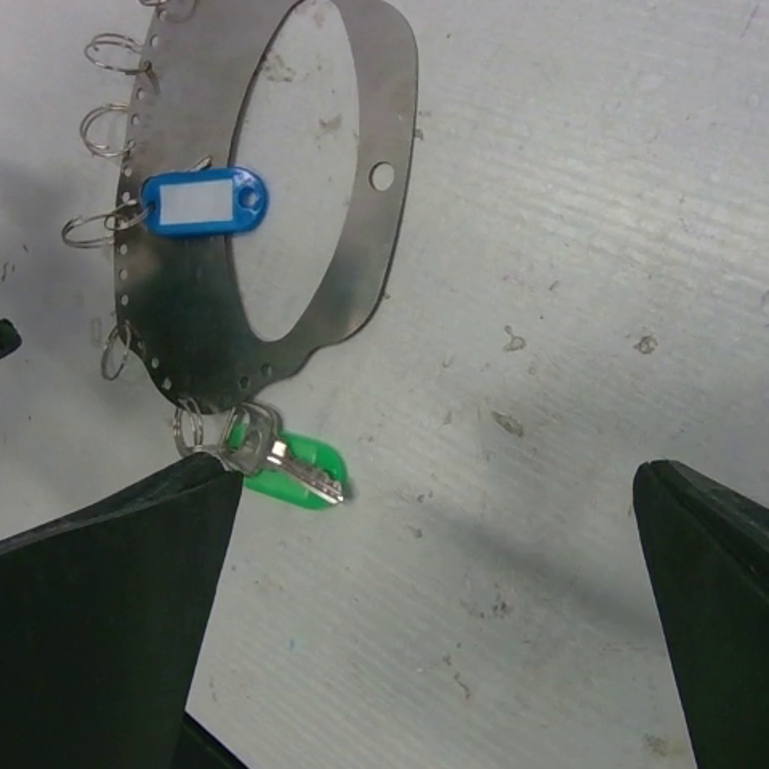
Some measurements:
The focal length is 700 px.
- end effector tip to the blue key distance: 15.1 centimetres
